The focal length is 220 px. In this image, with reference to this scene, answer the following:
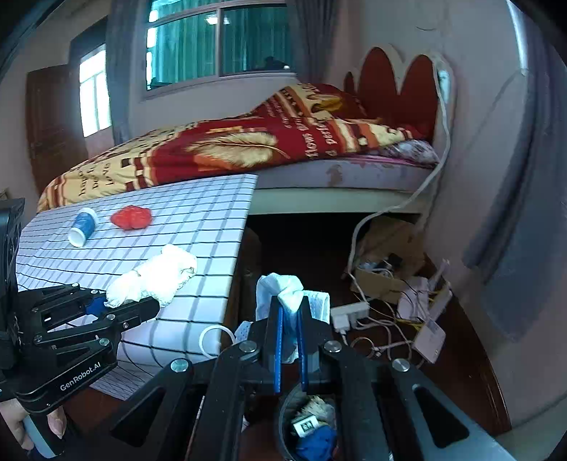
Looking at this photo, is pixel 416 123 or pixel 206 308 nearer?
pixel 206 308

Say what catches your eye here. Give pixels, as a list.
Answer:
- black bin (284, 422)

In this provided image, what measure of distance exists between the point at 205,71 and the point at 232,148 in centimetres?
177.9

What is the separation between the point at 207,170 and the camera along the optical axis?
649 mm

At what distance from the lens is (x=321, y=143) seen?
0.663 metres

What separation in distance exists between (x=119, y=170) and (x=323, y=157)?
0.729 metres

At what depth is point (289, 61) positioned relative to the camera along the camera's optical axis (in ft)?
5.732

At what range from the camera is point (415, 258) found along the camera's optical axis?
0.724 metres

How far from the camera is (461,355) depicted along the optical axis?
502 mm

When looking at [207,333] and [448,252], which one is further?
[448,252]

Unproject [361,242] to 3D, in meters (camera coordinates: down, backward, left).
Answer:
(0.051, -0.937, -0.347)

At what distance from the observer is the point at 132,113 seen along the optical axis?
1712mm

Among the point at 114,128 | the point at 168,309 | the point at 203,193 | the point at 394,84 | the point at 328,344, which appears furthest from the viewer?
the point at 114,128

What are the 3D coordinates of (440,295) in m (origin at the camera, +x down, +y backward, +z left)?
(0.220, -0.611, -0.552)

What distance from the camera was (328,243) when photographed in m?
1.085

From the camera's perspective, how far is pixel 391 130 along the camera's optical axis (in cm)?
68.2

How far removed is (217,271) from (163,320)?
0.103 meters

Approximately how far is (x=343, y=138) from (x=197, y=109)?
5.824 feet
